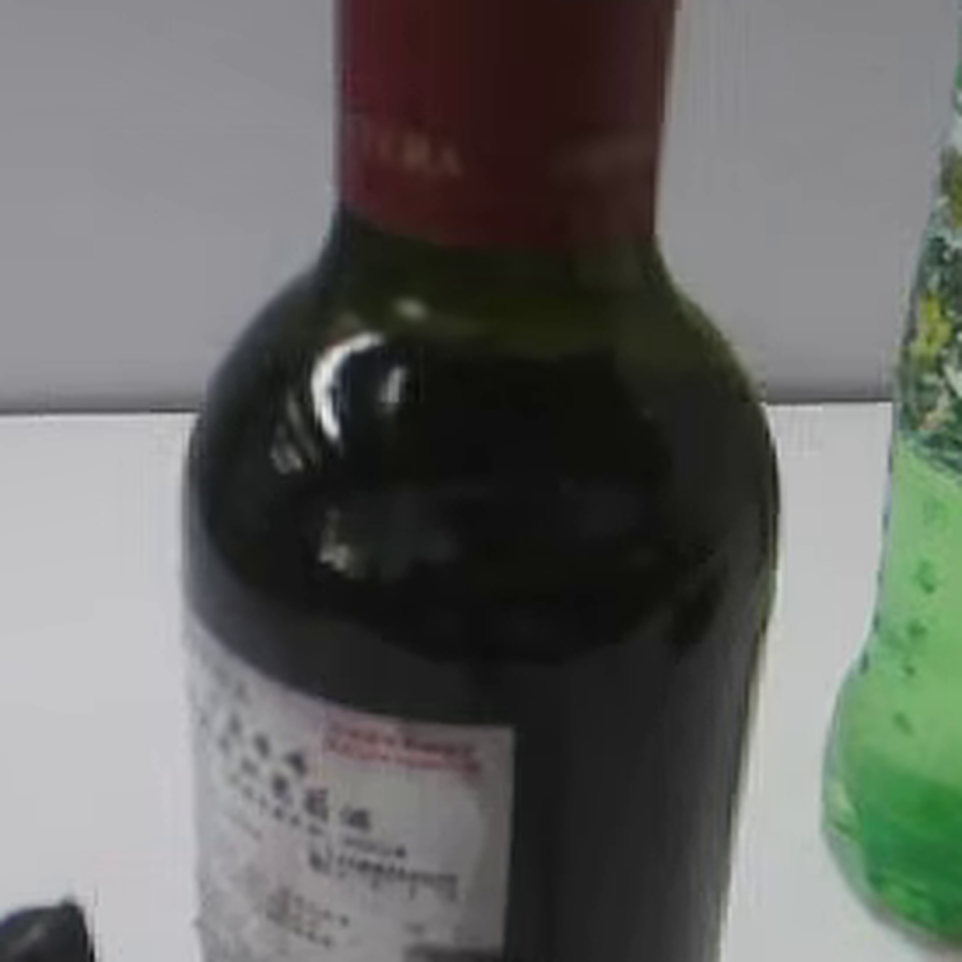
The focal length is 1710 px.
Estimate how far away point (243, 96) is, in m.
0.45
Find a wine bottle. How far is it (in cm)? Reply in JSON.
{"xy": [474, 662], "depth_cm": 14.5}
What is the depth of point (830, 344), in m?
0.52
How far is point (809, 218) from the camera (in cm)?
49.4
